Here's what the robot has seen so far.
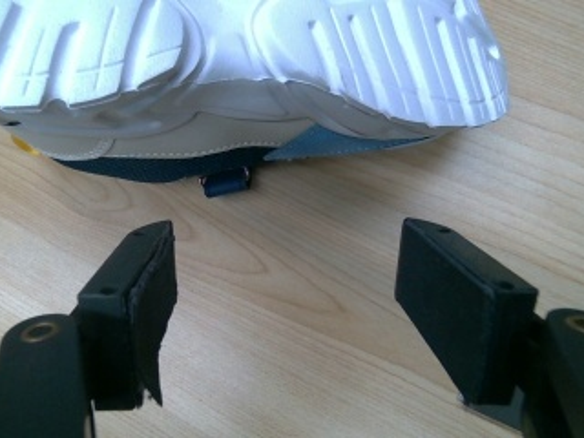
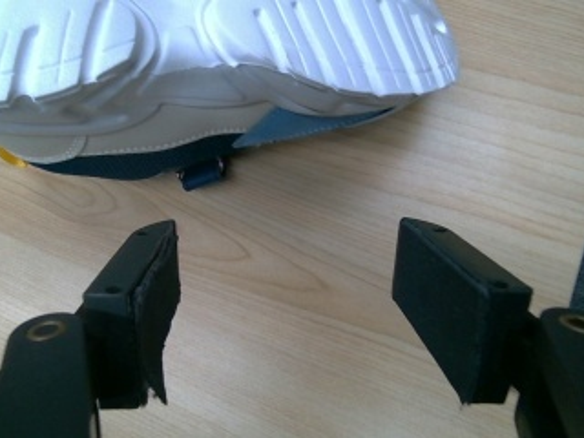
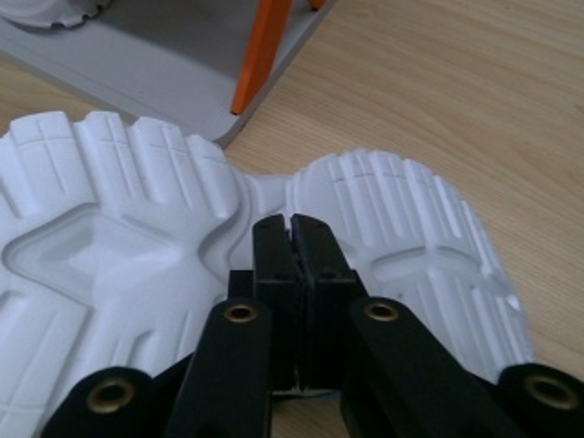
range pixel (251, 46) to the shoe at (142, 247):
17 cm
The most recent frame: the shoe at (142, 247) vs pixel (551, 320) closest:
The shoe at (142, 247)
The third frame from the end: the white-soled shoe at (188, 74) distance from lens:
11 cm
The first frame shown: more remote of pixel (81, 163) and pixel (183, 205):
Pixel (183, 205)
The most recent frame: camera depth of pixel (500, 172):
25 cm
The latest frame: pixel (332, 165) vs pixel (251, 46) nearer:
Pixel (332, 165)
